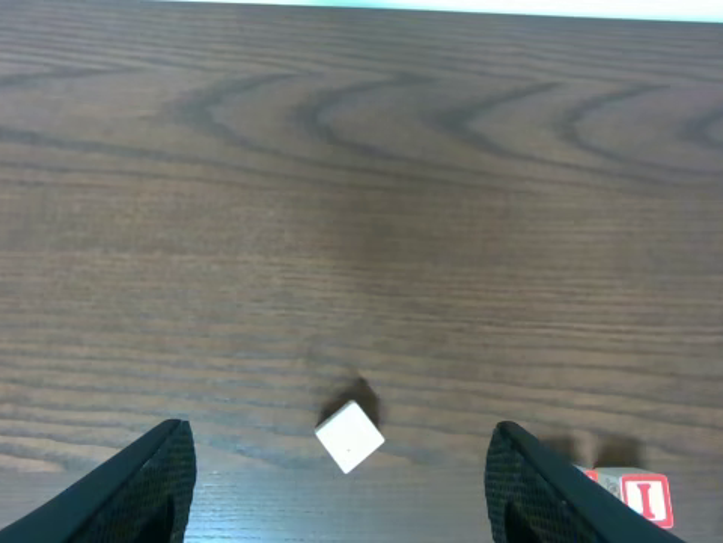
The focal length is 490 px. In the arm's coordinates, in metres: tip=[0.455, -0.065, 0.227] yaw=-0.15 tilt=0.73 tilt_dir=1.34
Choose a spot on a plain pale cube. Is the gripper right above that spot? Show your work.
Plain pale cube: pixel (351, 438)
Where the gripper would land: (306, 417)
Offset right in the image ≈ 0.026 m
Offset up in the image ≈ -0.011 m
Image right, in the arm's axes = (cos(yaw), sin(yaw)) = (cos(-0.15), sin(-0.15)) = (0.989, -0.149)
Image up, in the arm's axes = (-sin(yaw), cos(yaw)) = (0.149, 0.989)
Move = offset right × image right + offset up × image up = 0.026 × (0.989, -0.149) + (-0.011) × (0.149, 0.989) = (0.024, -0.015) m
Goal = tip + move = (0.455, -0.065) + (0.024, -0.015) = (0.479, -0.080) m
Distance to move = √(0.024² + (-0.015)²) = 0.028 m
Lined up (within 0.02 m)? 0.028 ≥ 0.02, so no
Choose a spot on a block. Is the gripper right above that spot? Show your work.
Block: pixel (639, 487)
Where the gripper would land: (306, 417)
Offset right in the image ≈ 0.201 m
Offset up in the image ≈ -0.039 m
Image right, in the arm's axes = (cos(yaw), sin(yaw)) = (cos(-0.15), sin(-0.15)) = (0.989, -0.149)
Image up, in the arm's axes = (-sin(yaw), cos(yaw)) = (0.149, 0.989)
Move = offset right × image right + offset up × image up = 0.201 × (0.989, -0.149) + (-0.039) × (0.149, 0.989) = (0.193, -0.069) m
Goal = tip + move = (0.455, -0.065) + (0.193, -0.069) = (0.648, -0.134) m
Distance to move = √(0.193² + (-0.069)²) = 0.205 m
Lined up (within 0.02 m)? 0.205 ≥ 0.02, so no
